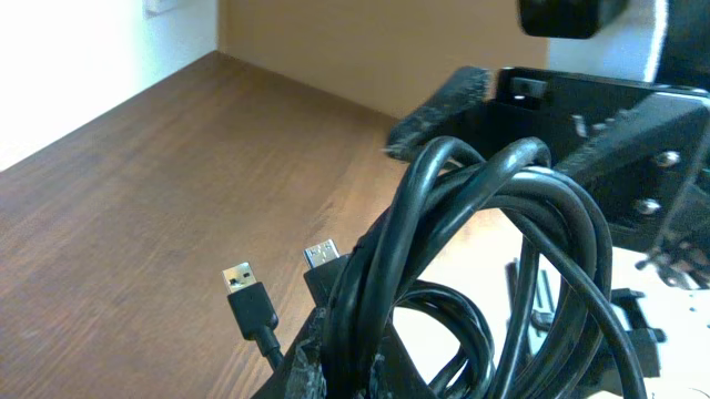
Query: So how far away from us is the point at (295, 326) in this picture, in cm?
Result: around 43.4 centimeters
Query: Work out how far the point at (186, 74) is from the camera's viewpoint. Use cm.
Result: around 77.3 centimeters
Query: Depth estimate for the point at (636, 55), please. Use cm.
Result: around 16.9 centimeters
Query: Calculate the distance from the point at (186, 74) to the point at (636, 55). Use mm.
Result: around 808 millimeters
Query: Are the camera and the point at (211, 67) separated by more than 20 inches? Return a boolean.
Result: true
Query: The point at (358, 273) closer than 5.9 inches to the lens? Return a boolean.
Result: true
